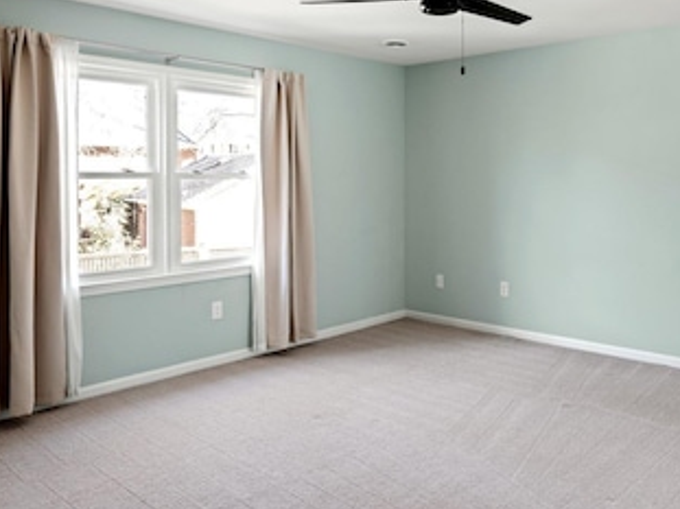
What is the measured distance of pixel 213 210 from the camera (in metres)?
4.98

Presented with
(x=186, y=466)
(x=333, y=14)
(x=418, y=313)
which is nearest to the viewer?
(x=186, y=466)

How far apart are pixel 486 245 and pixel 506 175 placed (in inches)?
25.8

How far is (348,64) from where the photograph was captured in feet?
18.0

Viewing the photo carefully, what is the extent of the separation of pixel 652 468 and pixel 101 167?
3731mm

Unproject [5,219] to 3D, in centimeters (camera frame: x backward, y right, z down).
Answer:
(-393, -182, -23)

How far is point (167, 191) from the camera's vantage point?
462 centimetres

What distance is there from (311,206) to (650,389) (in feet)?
9.61

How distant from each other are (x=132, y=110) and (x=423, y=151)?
2574 millimetres

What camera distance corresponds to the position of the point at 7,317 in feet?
13.1

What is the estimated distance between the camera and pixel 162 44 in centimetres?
446

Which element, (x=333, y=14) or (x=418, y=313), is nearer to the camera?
(x=333, y=14)

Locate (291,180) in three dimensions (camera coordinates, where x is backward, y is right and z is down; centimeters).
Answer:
(-509, -35, -61)

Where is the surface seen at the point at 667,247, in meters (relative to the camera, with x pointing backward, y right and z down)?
(-4.16, 2.36, -0.04)

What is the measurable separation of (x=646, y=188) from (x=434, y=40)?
6.56ft

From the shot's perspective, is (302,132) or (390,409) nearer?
(390,409)

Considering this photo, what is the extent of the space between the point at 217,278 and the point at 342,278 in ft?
3.89

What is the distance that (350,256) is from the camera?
573 cm

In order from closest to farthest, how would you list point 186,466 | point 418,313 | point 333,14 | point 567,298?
1. point 186,466
2. point 333,14
3. point 567,298
4. point 418,313

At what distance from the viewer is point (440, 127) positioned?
18.6ft

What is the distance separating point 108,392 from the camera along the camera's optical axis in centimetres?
448

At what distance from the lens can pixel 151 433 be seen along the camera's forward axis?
3.78 meters

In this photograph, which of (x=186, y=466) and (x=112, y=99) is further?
(x=112, y=99)
